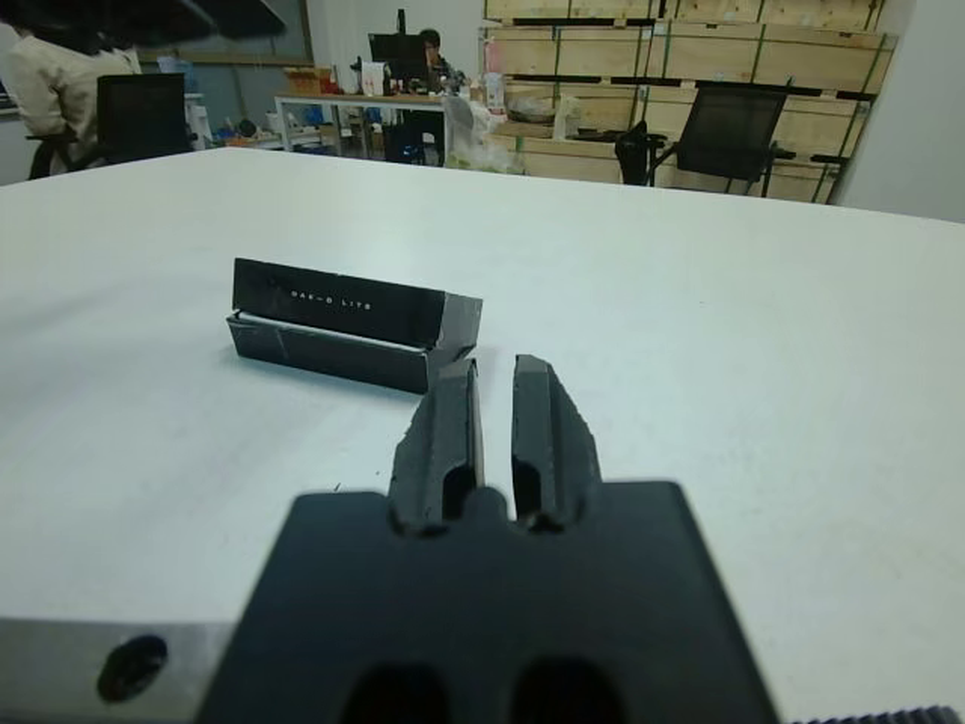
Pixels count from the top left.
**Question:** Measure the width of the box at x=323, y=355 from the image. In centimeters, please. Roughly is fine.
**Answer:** Roughly 5 centimeters.

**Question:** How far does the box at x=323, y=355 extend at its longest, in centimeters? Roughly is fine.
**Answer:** Roughly 12 centimeters.

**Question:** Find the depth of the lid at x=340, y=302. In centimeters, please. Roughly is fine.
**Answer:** Roughly 22 centimeters.

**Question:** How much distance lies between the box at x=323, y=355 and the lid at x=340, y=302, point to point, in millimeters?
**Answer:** Roughly 27 millimeters.

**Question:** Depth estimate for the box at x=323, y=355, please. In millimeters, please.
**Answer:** Roughly 220 millimeters.

